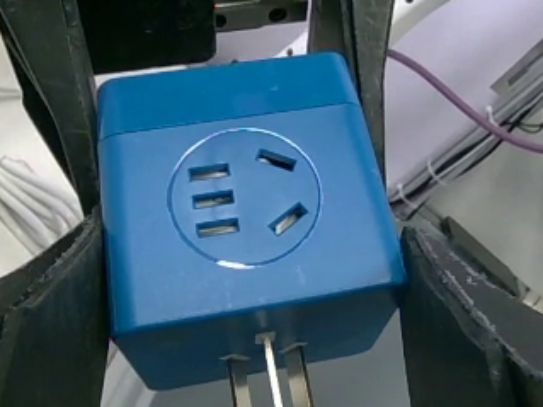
### Tell me: the point at (x=329, y=123) or the point at (x=457, y=123), which is nearer the camera?
the point at (x=329, y=123)

### From the camera's point of view, how much farther is the point at (x=182, y=34) than the point at (x=254, y=79)? Roughly is fine.
5 centimetres

### What distance separates the point at (x=244, y=254) from the camera? Roughly is fine.
13 centimetres

### Which has the larger depth value, the point at (x=211, y=111) or the point at (x=433, y=281)?
the point at (x=211, y=111)

### What's the 3D distance the point at (x=254, y=79) to the point at (x=433, y=281)? Roughly is fine.
6 centimetres

